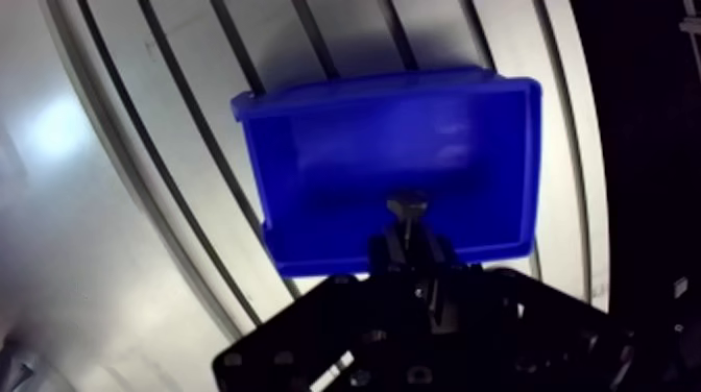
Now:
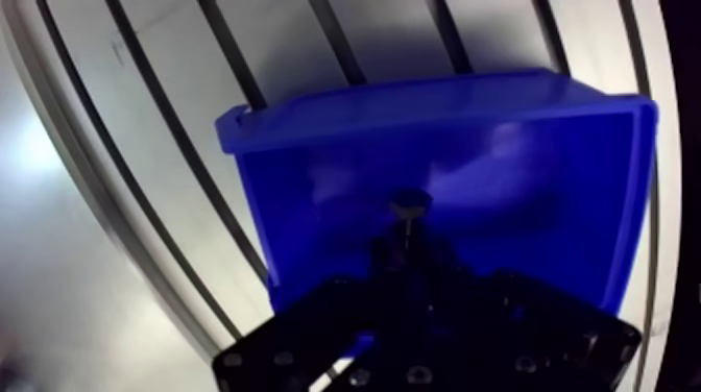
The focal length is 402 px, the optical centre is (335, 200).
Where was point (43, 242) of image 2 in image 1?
[69, 207]
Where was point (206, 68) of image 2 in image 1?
[220, 64]
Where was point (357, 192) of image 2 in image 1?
[332, 159]
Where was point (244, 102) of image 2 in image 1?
[248, 89]
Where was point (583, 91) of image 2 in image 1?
[493, 78]
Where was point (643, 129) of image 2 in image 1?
[532, 104]
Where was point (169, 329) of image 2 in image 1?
[176, 282]
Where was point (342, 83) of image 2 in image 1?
[322, 78]
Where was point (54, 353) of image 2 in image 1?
[65, 316]
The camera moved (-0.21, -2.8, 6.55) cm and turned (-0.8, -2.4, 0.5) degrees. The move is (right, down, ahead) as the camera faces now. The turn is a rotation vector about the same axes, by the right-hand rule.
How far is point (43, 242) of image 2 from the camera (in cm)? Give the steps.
Match in image 1: (69, 207)
Lens distortion: too large to triangulate
Estimated depth ≈ 24.6 cm
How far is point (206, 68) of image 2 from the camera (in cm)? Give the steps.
Match in image 1: (220, 64)
Lens distortion: too large to triangulate
Estimated depth ≈ 19.0 cm
